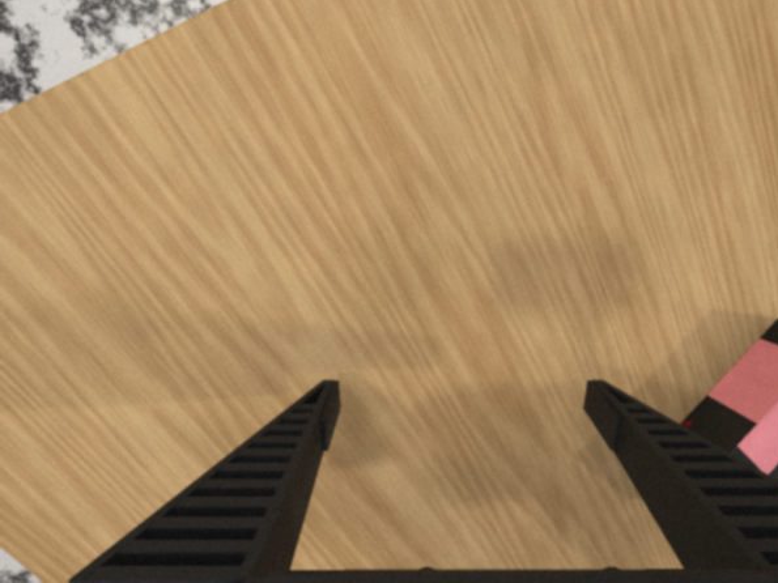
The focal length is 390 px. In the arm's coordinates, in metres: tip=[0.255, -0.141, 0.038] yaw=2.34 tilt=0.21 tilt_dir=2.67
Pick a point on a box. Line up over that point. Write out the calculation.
Box: pixel (774, 401)
Spot straight below the gripper: (447, 369)
Error right in the picture ≈ 0.160 m
Error up in the picture ≈ -0.020 m
Picture right, in the arm's axes = (cos(yaw), sin(yaw)) = (cos(2.34), sin(2.34)) = (-0.696, 0.718)
Picture up, in the arm's axes = (-sin(yaw), cos(yaw)) = (-0.718, -0.696)
Move = error right × picture right + error up × picture up = 0.160 × (-0.696, 0.718) + (-0.020) × (-0.718, -0.696) = (-0.097, 0.129) m
Target = tip + move = (0.255, -0.141) + (-0.097, 0.129) = (0.158, -0.012) m
Length of the move = √((-0.097)² + 0.129²) = 0.161 m
Lined up to begin with (within 0.02 m)? 0.161 ≥ 0.02, so no
